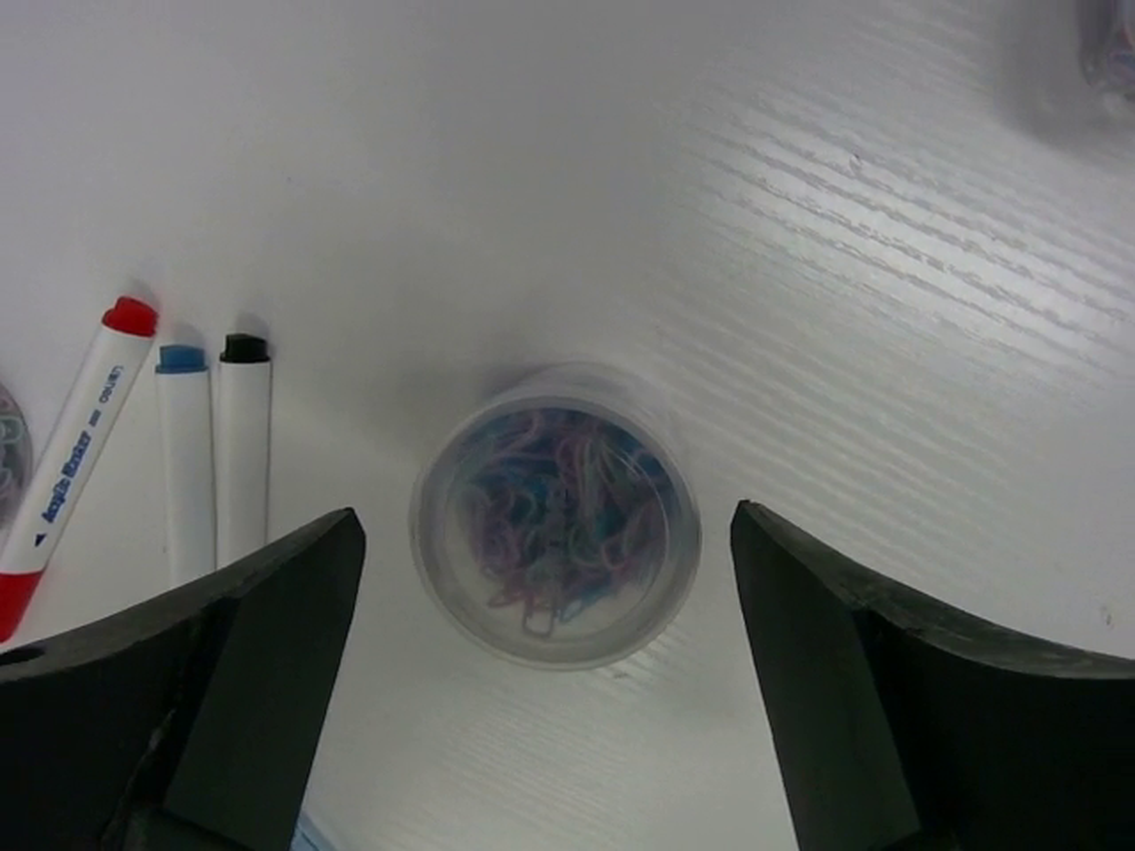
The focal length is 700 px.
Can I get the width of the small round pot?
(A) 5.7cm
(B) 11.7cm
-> (A) 5.7cm
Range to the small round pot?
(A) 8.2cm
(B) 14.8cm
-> (B) 14.8cm
